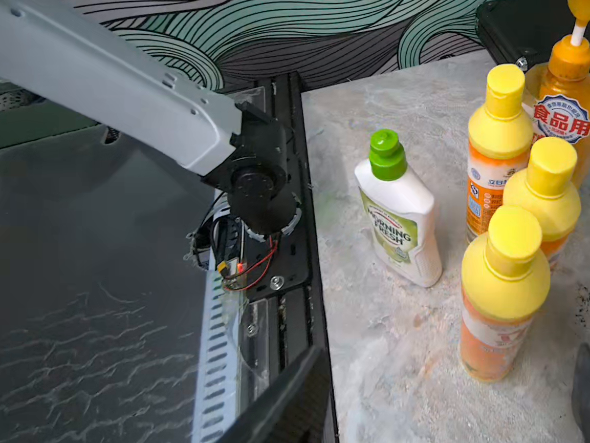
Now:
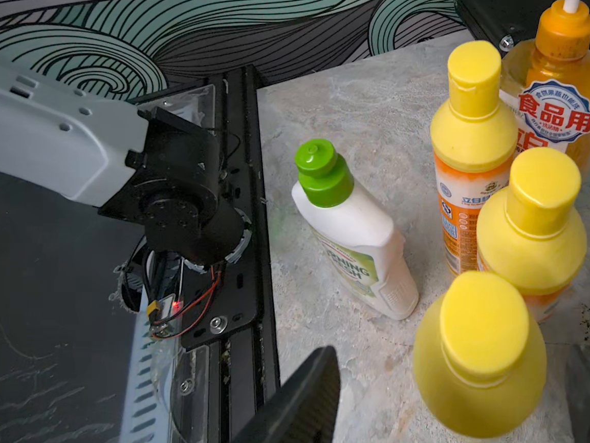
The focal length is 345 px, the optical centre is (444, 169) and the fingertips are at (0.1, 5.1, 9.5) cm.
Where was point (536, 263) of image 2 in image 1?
[544, 215]
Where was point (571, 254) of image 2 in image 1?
[569, 211]
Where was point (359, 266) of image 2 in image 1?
[404, 232]
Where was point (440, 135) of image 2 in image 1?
[476, 130]
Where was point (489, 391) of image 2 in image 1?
[516, 284]
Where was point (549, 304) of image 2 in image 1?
[552, 253]
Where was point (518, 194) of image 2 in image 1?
[535, 165]
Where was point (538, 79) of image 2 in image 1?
[549, 94]
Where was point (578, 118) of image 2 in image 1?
[579, 124]
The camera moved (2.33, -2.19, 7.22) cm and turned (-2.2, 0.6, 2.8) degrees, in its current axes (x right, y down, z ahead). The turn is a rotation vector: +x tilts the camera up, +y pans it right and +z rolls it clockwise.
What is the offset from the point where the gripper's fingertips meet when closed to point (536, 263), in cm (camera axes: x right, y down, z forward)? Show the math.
Match in image 1: (544, 215)
Lens distortion: small
Without the rotation = (544, 215) rotated by (2.2, -0.6, -2.8) degrees = (541, 197)
Parallax in y = 197 − 263 = -66 px
Pixels from centre = 197 − 169 = 28 px
Depth = (focal length × move down − pixels from centre × move ahead) ÷ parallax = (345 × (-2.19) − 28 × 7.22) ÷ (-66) = (-755.55 − 202.16) ÷ (-66) = -957.71 ÷ (-66) = 14.5 cm
Right of the camera ≈ 3.8 cm
Down from the camera ≈ 3.7 cm
From the fingertips = (right, down, depth) − fingertips = (3.8, 3.7, 14.5) − (0.1, 5.1, 9.5) = (3.7, -1.4, 5.0) cm
Between the fingers? no
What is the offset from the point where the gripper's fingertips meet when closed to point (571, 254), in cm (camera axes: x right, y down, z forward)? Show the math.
Match in image 1: (569, 211)
Lens distortion: small
Without the rotation = (569, 211) rotated by (2.2, -0.6, -2.8) degrees = (566, 191)
Parallax in y = 191 − 254 = -63 px
Pixels from centre = 191 − 169 = 22 px
Depth = (focal length × move down − pixels from centre × move ahead) ÷ parallax = (345 × (-2.19) − 22 × 7.22) ÷ (-63) = (-755.55 − 158.84) ÷ (-63) = -914.39 ÷ (-63) = 14.5 cm
Right of the camera ≈ 5.3 cm
Down from the camera ≈ 3.3 cm
From the fingertips = (right, down, depth) − fingertips = (5.3, 3.3, 14.5) − (0.1, 5.1, 9.5) = (5.2, -1.8, 5.0) cm
Between the fingers? no
